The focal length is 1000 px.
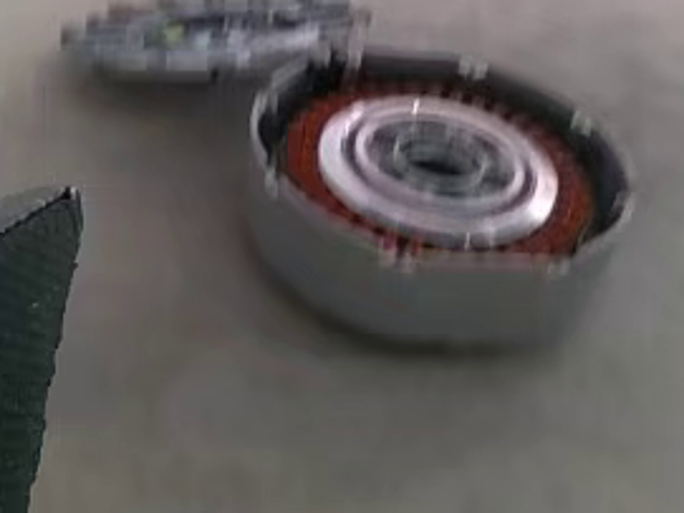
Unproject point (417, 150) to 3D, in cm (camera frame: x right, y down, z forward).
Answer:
(1.9, -2.7, 24.8)

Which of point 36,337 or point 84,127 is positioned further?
point 84,127

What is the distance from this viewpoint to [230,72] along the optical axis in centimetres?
30.6

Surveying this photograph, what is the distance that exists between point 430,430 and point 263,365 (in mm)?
38

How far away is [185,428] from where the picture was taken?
0.202 m

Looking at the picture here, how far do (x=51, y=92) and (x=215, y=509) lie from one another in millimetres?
148

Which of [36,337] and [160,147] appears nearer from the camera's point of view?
[36,337]

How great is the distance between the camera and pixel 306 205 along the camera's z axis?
21.8 cm

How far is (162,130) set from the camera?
280 millimetres

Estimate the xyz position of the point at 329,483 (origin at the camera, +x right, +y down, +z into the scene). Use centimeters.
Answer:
(-0.3, 4.3, 19.7)

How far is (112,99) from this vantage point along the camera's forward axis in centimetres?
28.7

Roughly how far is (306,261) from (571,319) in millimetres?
64

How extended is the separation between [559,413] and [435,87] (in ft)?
0.326

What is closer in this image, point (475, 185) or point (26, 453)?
point (26, 453)

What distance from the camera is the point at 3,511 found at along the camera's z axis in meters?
0.084

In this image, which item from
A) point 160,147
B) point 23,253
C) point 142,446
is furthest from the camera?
point 160,147

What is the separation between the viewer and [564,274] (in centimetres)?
21.6

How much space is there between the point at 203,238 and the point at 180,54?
0.205 ft

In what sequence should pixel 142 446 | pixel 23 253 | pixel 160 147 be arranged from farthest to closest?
1. pixel 160 147
2. pixel 142 446
3. pixel 23 253

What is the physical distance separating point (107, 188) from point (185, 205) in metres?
0.021

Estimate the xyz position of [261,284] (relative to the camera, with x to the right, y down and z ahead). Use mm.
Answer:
(-19, 6, 237)

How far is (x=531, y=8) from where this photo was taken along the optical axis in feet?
1.231

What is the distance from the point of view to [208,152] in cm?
27.4
